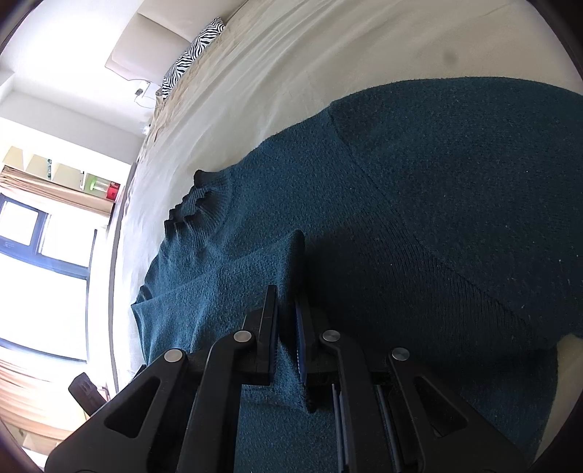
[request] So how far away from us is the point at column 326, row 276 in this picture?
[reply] 13.1 cm
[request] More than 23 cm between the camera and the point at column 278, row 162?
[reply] No
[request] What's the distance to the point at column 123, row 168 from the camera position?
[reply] 173.8 cm
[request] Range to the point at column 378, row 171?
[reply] 12.0 cm
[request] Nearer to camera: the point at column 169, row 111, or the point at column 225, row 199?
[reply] The point at column 225, row 199
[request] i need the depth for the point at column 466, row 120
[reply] 8.7 cm
